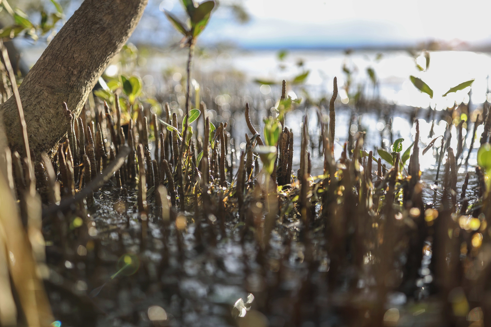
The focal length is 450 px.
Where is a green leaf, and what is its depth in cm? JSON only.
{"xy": [267, 157], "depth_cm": 66.2}
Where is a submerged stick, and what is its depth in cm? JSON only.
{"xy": [89, 187], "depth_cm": 66.2}
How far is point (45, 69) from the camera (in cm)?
84.2
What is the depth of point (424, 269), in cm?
67.4
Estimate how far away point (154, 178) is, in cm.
90.3
